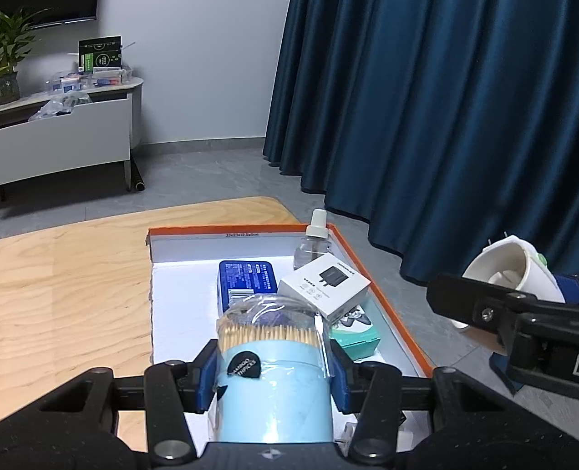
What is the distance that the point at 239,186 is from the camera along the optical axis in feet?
4.224

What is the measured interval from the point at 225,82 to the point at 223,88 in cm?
2.9

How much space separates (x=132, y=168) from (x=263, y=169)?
0.552 m

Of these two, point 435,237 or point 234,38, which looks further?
point 234,38

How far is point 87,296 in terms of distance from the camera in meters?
0.285

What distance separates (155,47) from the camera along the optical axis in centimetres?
110.1

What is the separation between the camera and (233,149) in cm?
155.2

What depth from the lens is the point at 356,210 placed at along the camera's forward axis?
3.920 feet

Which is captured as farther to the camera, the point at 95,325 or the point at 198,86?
the point at 198,86

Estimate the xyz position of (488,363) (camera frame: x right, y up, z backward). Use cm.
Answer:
(59.5, -36.3, -82.6)

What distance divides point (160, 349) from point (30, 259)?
0.212 metres

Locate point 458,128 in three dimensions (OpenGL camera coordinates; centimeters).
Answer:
(43.4, 28.5, -77.1)

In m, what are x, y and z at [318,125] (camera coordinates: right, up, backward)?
(0.107, 0.398, -1.187)

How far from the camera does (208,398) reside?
0.323 feet

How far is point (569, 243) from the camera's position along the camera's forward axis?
633 mm

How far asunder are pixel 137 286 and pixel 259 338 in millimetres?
241

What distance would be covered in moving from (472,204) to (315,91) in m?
0.730

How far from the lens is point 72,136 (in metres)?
0.824

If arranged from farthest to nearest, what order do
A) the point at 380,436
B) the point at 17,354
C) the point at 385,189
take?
the point at 385,189, the point at 17,354, the point at 380,436

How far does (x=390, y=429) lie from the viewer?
0.063 m

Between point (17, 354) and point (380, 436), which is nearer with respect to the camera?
point (380, 436)

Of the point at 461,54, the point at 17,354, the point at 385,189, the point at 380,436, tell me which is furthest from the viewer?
the point at 385,189

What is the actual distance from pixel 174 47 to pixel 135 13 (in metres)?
0.224
